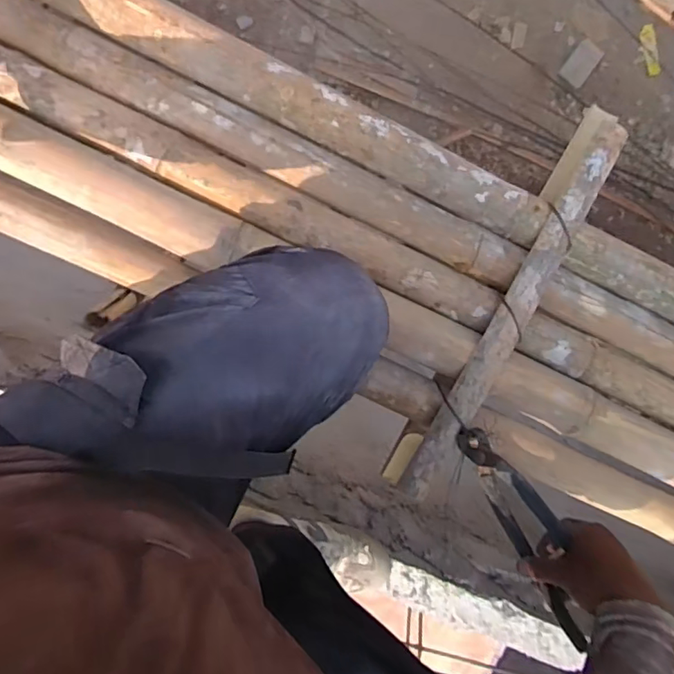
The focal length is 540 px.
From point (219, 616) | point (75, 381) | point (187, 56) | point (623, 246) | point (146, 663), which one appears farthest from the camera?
point (623, 246)

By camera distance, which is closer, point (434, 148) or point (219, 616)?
point (219, 616)

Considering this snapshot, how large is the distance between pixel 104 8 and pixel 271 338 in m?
0.39

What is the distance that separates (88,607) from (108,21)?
578 mm

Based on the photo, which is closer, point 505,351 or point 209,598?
point 209,598

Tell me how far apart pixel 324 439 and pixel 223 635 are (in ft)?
2.80

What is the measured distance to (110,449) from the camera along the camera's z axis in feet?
1.35

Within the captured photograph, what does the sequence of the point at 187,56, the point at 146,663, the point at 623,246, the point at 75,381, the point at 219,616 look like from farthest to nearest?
the point at 623,246
the point at 187,56
the point at 75,381
the point at 219,616
the point at 146,663

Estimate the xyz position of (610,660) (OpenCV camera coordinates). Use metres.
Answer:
(0.226, 0.267, 0.445)

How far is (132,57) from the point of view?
57.9 centimetres

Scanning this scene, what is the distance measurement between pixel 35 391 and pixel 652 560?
1301 mm

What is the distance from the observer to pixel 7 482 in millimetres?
377

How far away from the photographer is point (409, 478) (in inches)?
24.68

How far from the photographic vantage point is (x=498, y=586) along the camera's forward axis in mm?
894

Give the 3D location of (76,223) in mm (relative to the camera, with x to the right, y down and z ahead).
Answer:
(-280, -122, 579)

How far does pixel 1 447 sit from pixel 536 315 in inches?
22.01

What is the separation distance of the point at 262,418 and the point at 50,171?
0.35 metres

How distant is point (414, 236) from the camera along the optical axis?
629mm

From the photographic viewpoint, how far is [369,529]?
859 mm

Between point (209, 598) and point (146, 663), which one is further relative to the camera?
point (209, 598)

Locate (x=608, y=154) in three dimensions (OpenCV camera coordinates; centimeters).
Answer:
(30.6, -20.5, 60.6)

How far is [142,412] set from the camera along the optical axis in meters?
0.42

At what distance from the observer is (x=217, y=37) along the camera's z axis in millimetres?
560
